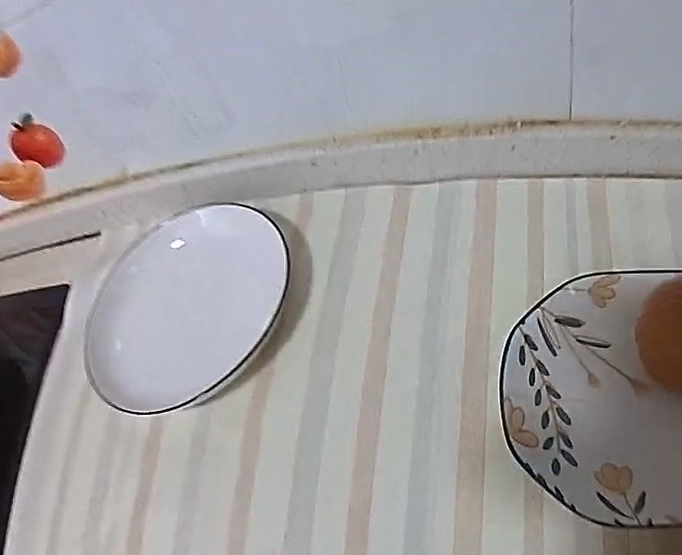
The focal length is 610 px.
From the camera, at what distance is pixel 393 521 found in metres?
0.320

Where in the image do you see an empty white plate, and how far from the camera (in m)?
(187, 307), 0.454 m

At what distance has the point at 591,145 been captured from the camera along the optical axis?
40.2 centimetres

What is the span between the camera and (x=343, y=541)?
0.322 metres

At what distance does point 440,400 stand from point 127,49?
1.096 ft

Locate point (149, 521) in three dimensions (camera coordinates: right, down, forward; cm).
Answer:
(-13.7, 15.2, 37.0)

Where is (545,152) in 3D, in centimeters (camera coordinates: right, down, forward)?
(14.2, -9.4, 41.6)

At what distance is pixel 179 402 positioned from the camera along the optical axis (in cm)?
39.8

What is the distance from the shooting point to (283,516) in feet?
1.124

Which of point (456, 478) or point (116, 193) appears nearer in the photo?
point (456, 478)

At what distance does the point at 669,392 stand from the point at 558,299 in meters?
0.086

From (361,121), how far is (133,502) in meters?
0.311

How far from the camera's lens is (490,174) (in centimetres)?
44.3

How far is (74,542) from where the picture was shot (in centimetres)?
38.1

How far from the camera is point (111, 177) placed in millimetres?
525

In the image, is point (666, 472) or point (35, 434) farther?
point (35, 434)

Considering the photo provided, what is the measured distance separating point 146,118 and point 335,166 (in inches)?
6.33

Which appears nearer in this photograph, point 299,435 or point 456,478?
point 456,478
